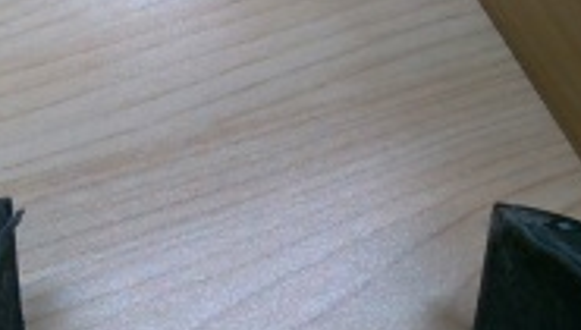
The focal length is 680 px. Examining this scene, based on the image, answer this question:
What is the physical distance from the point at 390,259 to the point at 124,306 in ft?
0.151

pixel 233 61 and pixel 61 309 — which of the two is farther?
pixel 233 61

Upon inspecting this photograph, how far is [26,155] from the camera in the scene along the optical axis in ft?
0.393

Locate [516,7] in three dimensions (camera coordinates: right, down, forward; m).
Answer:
(0.043, -0.030, 0.146)

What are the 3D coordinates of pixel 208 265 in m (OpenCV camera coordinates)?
(-0.014, 0.017, 0.114)

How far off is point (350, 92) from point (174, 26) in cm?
3.8

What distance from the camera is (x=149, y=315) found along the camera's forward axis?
0.107 m

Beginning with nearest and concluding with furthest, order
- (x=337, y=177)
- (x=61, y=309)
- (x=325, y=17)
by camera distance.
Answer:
1. (x=61, y=309)
2. (x=337, y=177)
3. (x=325, y=17)

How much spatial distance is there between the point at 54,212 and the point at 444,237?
0.068 meters

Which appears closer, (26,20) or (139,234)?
(139,234)

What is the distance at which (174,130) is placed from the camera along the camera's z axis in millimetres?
127

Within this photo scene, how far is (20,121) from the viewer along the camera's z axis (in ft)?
0.406

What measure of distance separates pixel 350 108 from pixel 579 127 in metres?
0.042

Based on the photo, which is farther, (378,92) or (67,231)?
(378,92)

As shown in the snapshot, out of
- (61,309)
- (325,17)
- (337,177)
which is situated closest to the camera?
(61,309)

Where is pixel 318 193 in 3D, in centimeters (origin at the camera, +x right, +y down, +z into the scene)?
(0.5, 0.5, 12.4)

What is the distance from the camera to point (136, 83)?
0.132 m

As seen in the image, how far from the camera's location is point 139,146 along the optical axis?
12.4 cm

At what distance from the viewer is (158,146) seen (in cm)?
12.5

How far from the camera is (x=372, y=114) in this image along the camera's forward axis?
0.135m

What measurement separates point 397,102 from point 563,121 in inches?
1.21

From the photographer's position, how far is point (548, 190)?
0.131 m
